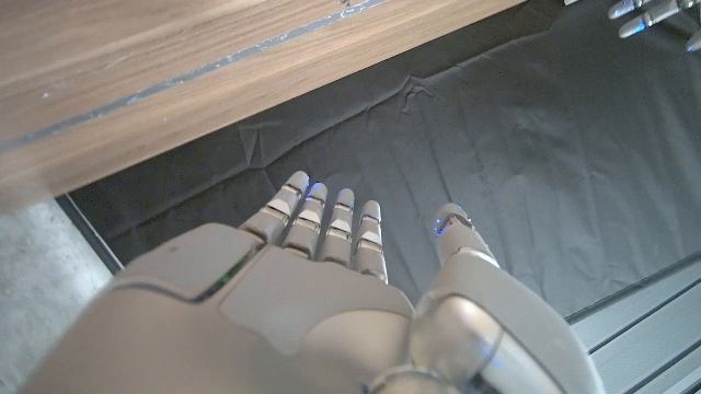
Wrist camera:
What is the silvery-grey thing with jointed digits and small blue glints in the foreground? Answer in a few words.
A robotic hand
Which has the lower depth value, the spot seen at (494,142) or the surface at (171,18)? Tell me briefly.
It's the surface at (171,18).
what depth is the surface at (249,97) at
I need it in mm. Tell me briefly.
Somewhere near 429 mm.
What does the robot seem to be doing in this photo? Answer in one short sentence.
It seems to be holding its open, empty hand over a dark, creased sheet.
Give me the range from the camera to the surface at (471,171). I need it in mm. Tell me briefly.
The depth is 633 mm.
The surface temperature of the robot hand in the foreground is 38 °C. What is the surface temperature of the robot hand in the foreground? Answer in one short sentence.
The robot hand's surface temperature is 38 °C.
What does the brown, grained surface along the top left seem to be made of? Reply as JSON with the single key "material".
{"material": "wood or wood-effect laminate"}
